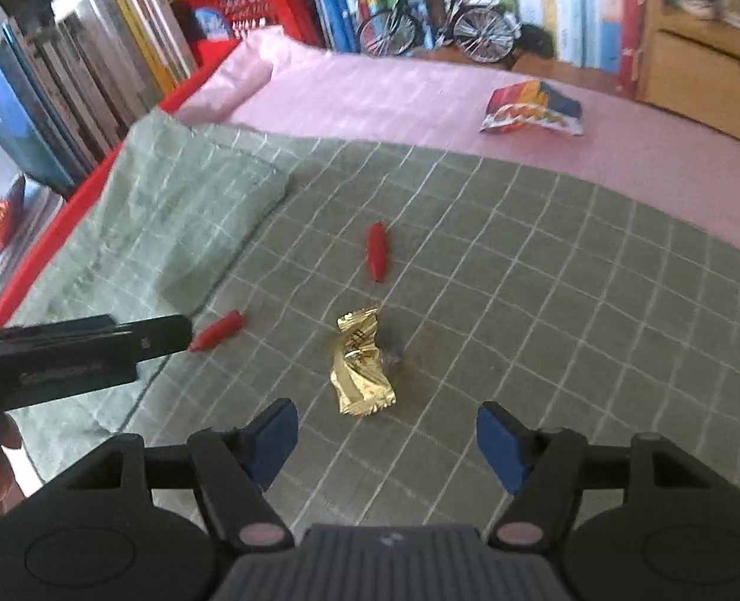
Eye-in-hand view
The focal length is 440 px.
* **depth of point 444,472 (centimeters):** 21.7
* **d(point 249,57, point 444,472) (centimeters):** 50.5
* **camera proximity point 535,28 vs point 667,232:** point 667,232
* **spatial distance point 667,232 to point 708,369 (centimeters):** 10.0
